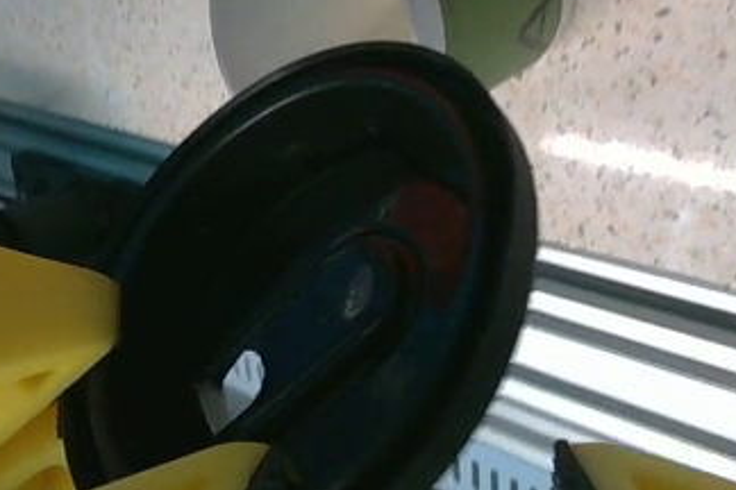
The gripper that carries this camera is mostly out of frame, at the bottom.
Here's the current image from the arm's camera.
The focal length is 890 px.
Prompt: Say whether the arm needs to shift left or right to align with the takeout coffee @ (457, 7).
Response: right

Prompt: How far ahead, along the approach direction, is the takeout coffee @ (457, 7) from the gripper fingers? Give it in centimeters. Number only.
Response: 18.0

